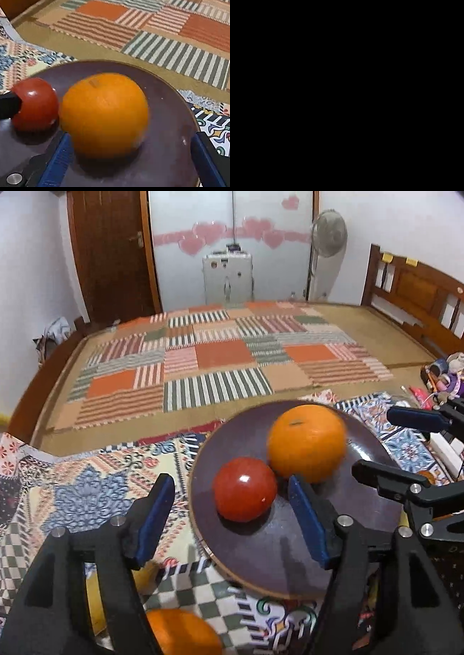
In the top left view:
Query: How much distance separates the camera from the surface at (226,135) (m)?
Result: 0.192
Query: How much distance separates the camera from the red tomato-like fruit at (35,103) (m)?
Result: 0.169
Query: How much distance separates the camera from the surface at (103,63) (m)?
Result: 0.234
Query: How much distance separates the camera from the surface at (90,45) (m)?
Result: 0.617
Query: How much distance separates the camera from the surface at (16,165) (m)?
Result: 0.170
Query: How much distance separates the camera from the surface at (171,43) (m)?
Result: 0.606
